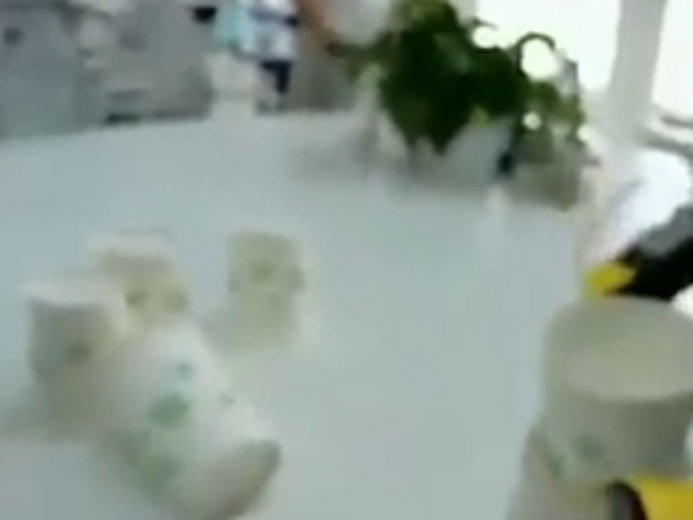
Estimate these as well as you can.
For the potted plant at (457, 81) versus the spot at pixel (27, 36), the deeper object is the spot at pixel (27, 36).
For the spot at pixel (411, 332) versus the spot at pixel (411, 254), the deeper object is the spot at pixel (411, 254).
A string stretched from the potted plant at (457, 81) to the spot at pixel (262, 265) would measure 56 cm.
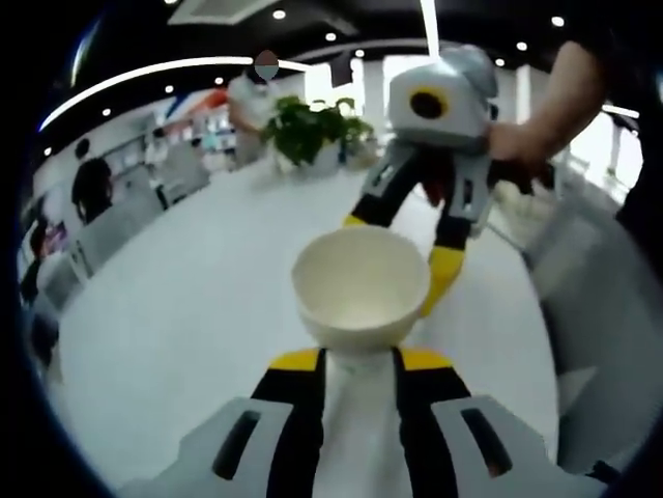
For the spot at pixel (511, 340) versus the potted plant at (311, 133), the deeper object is the potted plant at (311, 133).
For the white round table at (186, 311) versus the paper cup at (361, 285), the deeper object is the white round table.
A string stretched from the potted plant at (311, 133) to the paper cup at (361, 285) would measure 65 cm.
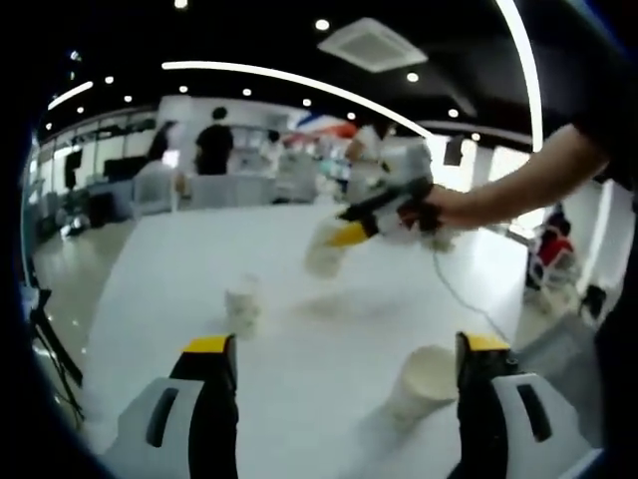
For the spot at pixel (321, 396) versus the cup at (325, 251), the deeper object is the cup at (325, 251).
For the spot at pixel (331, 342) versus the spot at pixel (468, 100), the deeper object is the spot at pixel (468, 100).
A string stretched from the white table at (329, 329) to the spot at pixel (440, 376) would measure 22 cm.
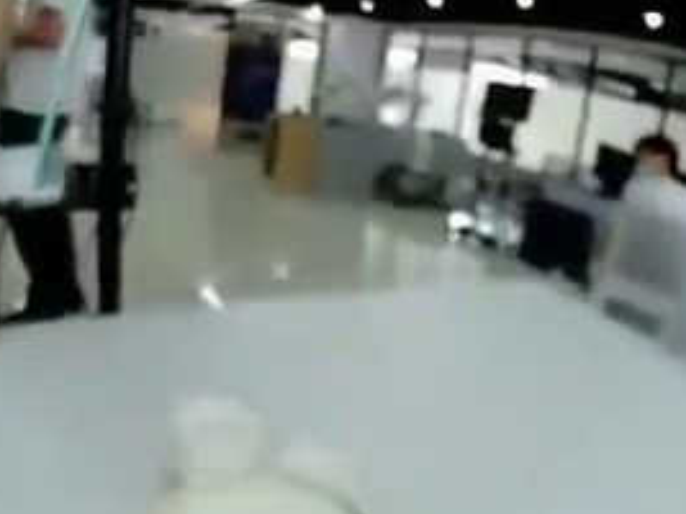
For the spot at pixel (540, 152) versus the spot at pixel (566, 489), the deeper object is the spot at pixel (540, 152).
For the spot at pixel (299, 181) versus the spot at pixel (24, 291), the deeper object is the spot at pixel (299, 181).
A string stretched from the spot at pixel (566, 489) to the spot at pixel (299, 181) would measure 508 cm.
